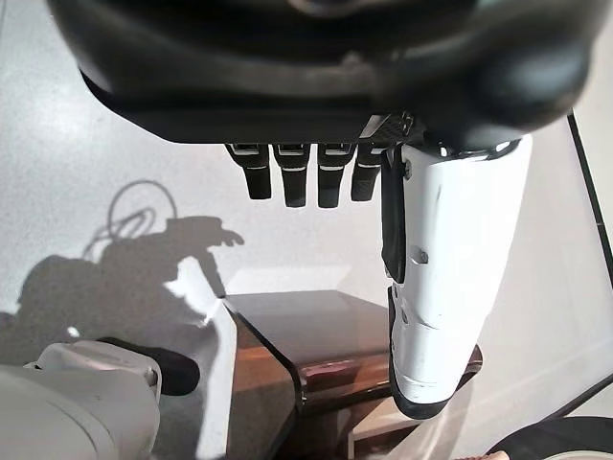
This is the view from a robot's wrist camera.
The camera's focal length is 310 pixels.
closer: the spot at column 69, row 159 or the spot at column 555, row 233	The spot at column 69, row 159
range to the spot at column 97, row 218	0.575 m
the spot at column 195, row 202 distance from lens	0.660 m
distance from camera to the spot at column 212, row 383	0.637 m
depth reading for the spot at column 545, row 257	1.302 m
